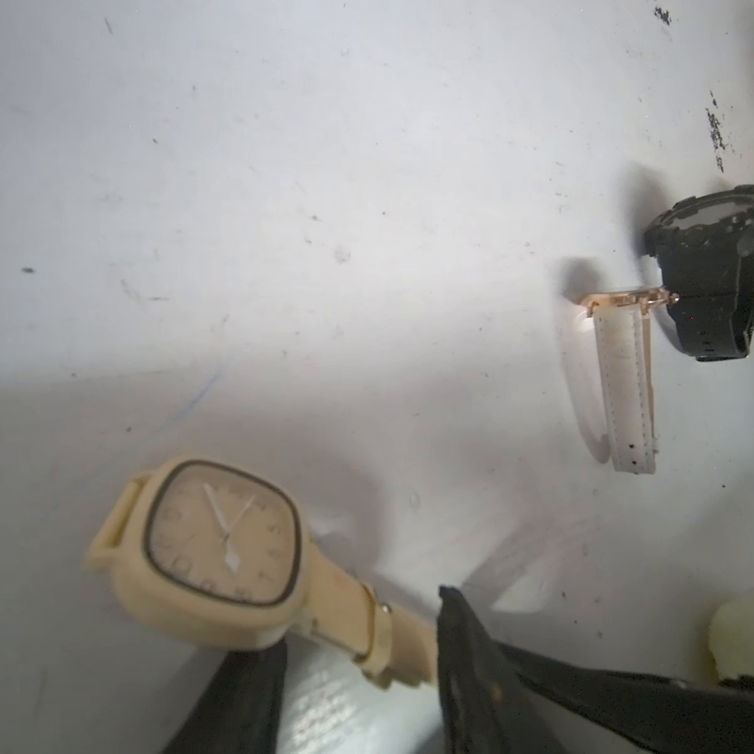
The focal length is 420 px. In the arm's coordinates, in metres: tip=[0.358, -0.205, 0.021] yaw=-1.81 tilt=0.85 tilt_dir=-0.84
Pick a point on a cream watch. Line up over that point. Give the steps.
Cream watch: pixel (208, 588)
Going straight down, the gripper lands at: (359, 608)
Error right in the picture: about -0.036 m
Error up in the picture: about 0.011 m
Picture right, in the arm's axes = (cos(yaw), sin(yaw)) = (cos(-1.81), sin(-1.81)) = (-0.237, -0.972)
Picture up, in the arm's axes = (-sin(yaw), cos(yaw)) = (0.972, -0.237)
Move = error right * picture right + error up * picture up = -0.036 * (-0.237, -0.972) + 0.011 * (0.972, -0.237) = (0.019, 0.032) m
Goal = tip + move = (0.358, -0.205) + (0.019, 0.032) = (0.377, -0.173) m
Length of the move = sqrt(0.019^2 + 0.032^2) = 0.037 m
Lined up before the move (within 0.02 m)? 0.037 >= 0.02, so no
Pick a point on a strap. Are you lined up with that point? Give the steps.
Strap: pixel (332, 607)
Going straight down, the gripper lands at: (359, 608)
Error right in the picture: about -0.008 m
Error up in the picture: about 0.002 m
Picture right, in the arm's axes = (cos(yaw), sin(yaw)) = (cos(-1.81), sin(-1.81)) = (-0.237, -0.972)
Picture up, in the arm's axes = (-sin(yaw), cos(yaw)) = (0.972, -0.237)
Move = error right * picture right + error up * picture up = -0.008 * (-0.237, -0.972) + 0.002 * (0.972, -0.237) = (0.004, 0.007) m
Goal = tip + move = (0.358, -0.205) + (0.004, 0.007) = (0.362, -0.198) m
Length of the move = sqrt(0.004^2 + 0.007^2) = 0.008 m
Lined up (within 0.02 m)? 0.008 < 0.02, so yes
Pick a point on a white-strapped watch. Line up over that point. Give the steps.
White-strapped watch: pixel (626, 385)
Going straight down, the gripper lands at: (359, 608)
Error right in the picture: about 0.110 m
Error up in the picture: about 0.055 m
Picture right, in the arm's axes = (cos(yaw), sin(yaw)) = (cos(-1.81), sin(-1.81)) = (-0.237, -0.972)
Picture up, in the arm's axes = (-sin(yaw), cos(yaw)) = (0.972, -0.237)
Move = error right * picture right + error up * picture up = 0.110 * (-0.237, -0.972) + 0.055 * (0.972, -0.237) = (0.027, -0.120) m
Goal = tip + move = (0.358, -0.205) + (0.027, -0.120) = (0.385, -0.325) m
Length of the move = sqrt(0.027^2 + (-0.120)^2) = 0.123 m
Lined up before the move (within 0.02 m)? 0.123 >= 0.02, so no
